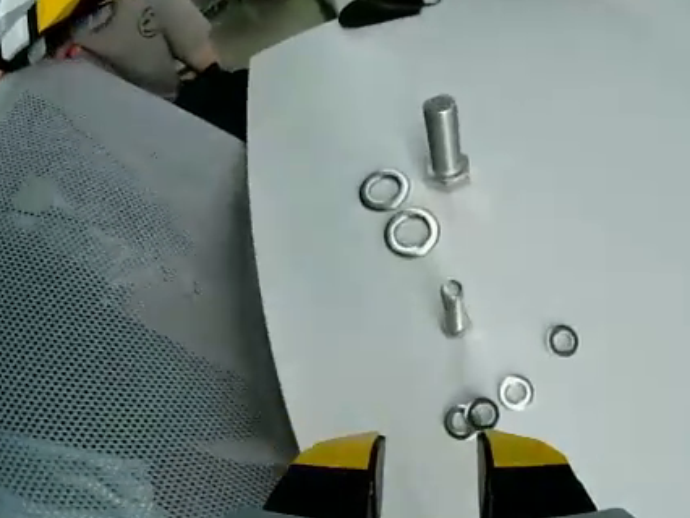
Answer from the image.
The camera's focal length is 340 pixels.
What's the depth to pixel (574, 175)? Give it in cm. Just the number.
19.5
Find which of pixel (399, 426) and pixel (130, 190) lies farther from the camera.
pixel (130, 190)
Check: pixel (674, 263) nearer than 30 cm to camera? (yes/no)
Yes
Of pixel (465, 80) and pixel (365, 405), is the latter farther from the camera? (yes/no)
No
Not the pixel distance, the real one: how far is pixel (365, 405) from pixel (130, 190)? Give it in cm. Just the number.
22.7
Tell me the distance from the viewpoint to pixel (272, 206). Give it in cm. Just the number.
26.8
